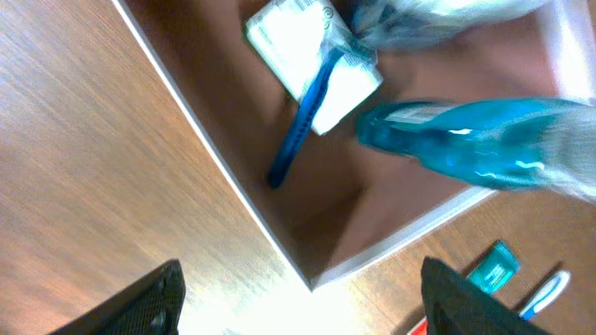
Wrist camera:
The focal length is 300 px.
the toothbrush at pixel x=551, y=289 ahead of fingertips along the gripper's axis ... 5.9 inches
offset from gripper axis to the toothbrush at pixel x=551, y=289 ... right by 10.0 inches; down by 6.5 inches
